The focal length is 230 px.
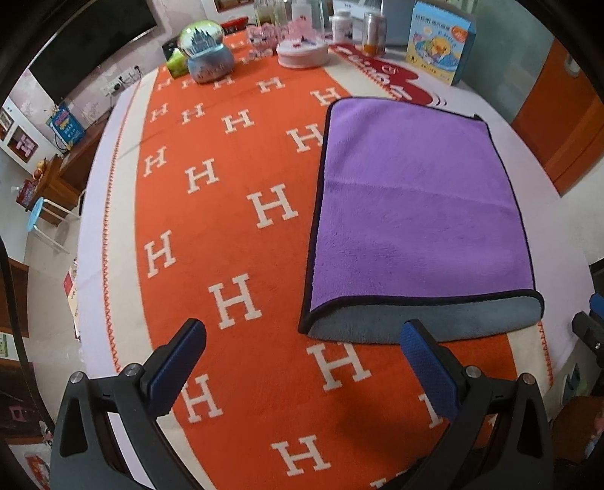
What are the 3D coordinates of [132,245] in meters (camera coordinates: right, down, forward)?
(-0.227, -0.014, 0.254)

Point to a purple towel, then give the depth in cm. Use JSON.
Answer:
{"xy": [415, 210], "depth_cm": 22.4}

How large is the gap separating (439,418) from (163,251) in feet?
1.181

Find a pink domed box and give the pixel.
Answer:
[302,49]

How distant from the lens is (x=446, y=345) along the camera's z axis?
0.599 feet

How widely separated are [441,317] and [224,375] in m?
0.214

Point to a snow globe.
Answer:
(205, 52)

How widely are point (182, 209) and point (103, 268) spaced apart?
0.163 m

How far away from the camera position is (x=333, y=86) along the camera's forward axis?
1.035ft

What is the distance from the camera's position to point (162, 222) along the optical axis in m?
0.259

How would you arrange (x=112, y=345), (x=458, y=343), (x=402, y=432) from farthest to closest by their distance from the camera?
(x=112, y=345) > (x=458, y=343) > (x=402, y=432)

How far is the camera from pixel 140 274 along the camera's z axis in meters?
0.240

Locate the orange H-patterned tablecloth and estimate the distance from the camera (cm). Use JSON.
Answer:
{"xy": [234, 234], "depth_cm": 24.2}

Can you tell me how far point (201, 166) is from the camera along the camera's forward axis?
0.281 meters

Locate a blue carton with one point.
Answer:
[439, 41]

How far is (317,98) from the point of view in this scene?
1.001 ft

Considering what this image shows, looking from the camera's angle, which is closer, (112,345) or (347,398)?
(347,398)

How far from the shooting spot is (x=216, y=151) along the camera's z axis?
286mm

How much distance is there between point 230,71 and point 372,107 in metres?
0.327

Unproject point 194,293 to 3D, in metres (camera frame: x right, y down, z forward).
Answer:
(-0.111, 0.040, 0.225)

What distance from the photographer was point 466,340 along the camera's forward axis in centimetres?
18.1

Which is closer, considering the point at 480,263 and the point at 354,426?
the point at 354,426
